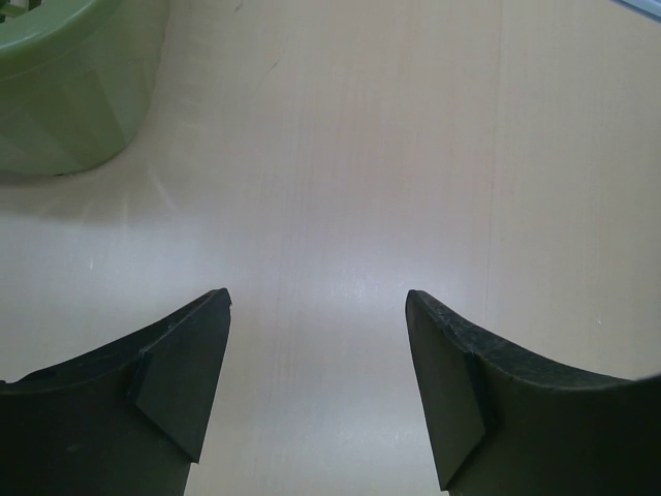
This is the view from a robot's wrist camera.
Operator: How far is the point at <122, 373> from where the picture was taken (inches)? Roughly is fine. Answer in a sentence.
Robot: The point at <122, 373> sits 3 in from the camera.
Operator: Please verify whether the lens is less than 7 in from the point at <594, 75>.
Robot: Nope
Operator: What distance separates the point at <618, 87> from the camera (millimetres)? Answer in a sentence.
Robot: Seen from the camera, the point at <618, 87> lies at a depth of 444 mm.
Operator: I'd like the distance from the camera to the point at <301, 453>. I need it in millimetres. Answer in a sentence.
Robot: The point at <301, 453> appears at a camera distance of 299 mm.
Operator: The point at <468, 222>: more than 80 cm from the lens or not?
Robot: Nope
